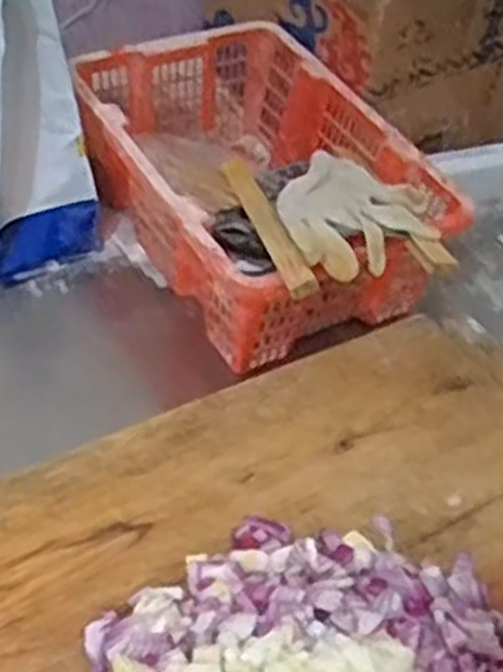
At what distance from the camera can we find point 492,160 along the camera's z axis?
103.1 cm

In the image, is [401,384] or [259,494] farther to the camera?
[401,384]

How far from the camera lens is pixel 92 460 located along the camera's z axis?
652 millimetres

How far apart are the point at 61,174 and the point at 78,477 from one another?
0.327 metres

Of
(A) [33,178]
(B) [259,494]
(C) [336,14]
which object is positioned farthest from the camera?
(C) [336,14]

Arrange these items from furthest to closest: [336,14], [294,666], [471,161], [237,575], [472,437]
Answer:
[471,161]
[336,14]
[472,437]
[237,575]
[294,666]

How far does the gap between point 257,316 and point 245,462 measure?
0.480 ft

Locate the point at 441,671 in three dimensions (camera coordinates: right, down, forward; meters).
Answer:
(0.110, 0.194, 0.535)

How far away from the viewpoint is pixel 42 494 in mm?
626

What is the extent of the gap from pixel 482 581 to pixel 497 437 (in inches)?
5.17

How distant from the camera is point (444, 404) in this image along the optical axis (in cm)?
73.2

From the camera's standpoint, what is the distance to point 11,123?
0.811m

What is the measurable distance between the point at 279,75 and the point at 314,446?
0.486 metres

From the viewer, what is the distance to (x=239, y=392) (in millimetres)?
713

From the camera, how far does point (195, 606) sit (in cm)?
57.5

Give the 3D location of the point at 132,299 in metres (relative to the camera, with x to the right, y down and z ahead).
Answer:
(-0.113, -0.034, 0.890)

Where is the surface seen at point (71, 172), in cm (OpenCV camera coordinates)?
(-16.3, -14.8, 85.4)

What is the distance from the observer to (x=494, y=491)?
68.0 centimetres

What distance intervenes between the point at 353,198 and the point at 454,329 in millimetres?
143

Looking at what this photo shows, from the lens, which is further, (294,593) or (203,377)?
(203,377)

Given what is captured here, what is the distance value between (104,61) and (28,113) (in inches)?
6.06

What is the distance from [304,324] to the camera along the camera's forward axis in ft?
2.762

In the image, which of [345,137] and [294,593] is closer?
[294,593]
